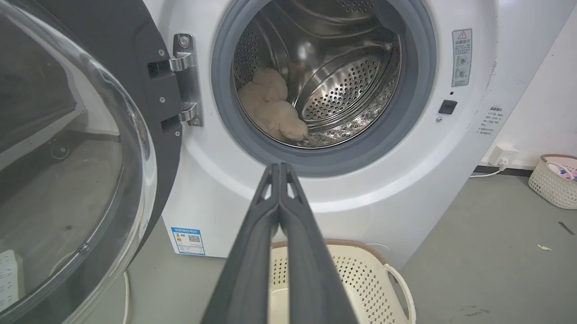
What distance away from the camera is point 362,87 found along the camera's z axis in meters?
0.716

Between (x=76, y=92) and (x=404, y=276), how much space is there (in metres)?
0.774

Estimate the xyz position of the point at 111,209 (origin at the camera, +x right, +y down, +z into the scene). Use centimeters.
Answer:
(-21.2, 6.6, 26.5)

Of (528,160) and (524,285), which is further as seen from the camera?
(528,160)

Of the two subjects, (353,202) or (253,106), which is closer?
(353,202)

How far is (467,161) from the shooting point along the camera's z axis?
1.250ft

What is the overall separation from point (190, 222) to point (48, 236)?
0.918ft

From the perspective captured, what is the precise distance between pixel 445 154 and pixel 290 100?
0.473 meters

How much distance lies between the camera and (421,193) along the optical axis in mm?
426

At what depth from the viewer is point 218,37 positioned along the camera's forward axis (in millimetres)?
306

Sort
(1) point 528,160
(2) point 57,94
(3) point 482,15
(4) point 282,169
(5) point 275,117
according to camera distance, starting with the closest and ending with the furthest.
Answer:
(4) point 282,169 < (2) point 57,94 < (3) point 482,15 < (5) point 275,117 < (1) point 528,160

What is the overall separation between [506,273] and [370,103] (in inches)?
26.33

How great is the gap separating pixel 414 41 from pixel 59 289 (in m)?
0.534

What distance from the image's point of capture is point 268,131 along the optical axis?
0.586 m

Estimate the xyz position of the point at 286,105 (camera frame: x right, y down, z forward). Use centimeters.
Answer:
(0.3, -13.4, 59.4)

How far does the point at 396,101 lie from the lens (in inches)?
15.42

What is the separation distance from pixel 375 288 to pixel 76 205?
56.2 cm

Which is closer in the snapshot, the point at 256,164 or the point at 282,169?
the point at 282,169

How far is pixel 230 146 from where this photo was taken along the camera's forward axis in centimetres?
40.8

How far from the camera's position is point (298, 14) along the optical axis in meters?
0.591

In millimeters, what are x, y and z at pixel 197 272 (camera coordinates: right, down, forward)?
(-227, 303, 569)

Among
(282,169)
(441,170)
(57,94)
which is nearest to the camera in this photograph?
(282,169)

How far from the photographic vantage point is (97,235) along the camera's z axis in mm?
258
